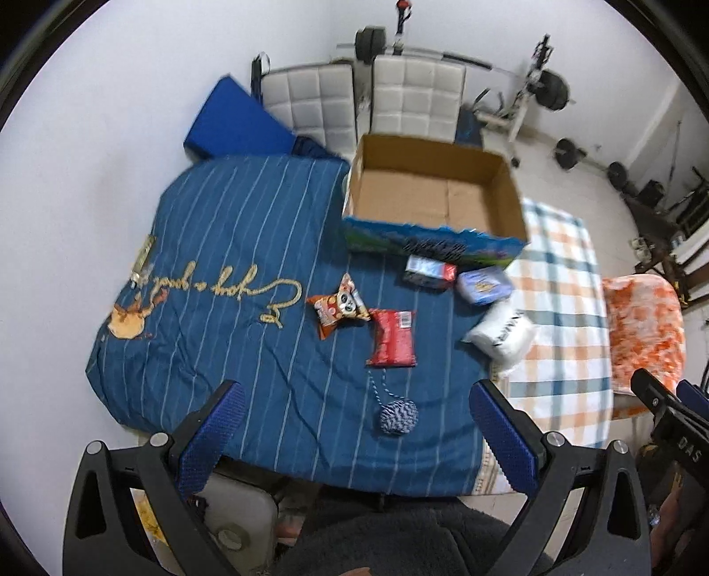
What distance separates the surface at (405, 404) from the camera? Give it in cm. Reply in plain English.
Roughly 39 cm.
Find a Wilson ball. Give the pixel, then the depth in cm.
I can't spot any Wilson ball.
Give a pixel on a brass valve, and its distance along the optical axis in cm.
I don't see any brass valve in this image.
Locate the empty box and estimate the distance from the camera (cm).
(432, 202), 56 cm
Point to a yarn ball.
(398, 418)
